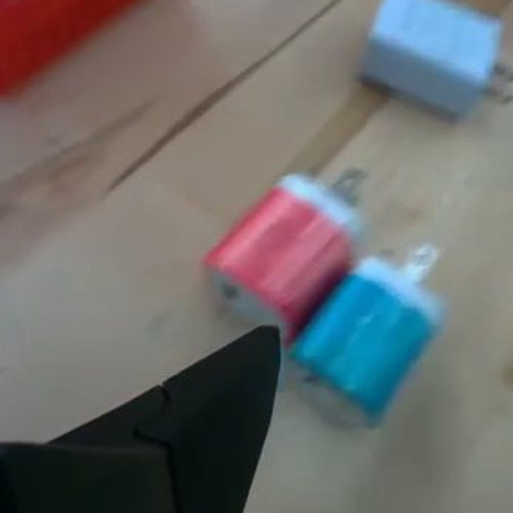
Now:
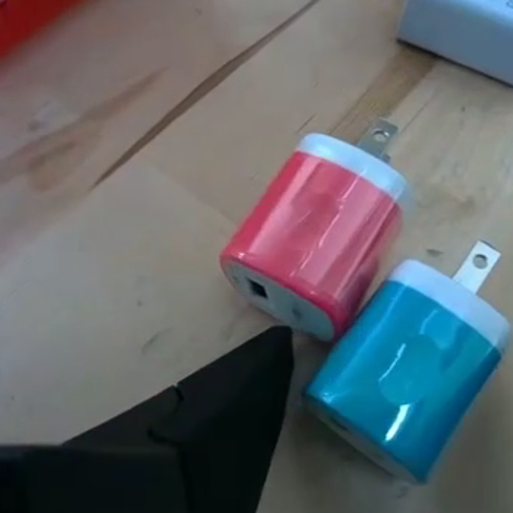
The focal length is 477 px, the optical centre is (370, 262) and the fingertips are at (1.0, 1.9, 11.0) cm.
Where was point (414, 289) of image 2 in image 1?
[369, 280]
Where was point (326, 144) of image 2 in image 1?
[299, 186]
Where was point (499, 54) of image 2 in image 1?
[439, 94]
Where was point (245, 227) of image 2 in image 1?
[226, 243]
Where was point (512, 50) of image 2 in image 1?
[449, 91]
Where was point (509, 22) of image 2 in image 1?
[446, 70]
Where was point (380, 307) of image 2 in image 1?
[344, 294]
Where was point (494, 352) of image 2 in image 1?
[431, 326]
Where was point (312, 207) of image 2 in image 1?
[283, 235]
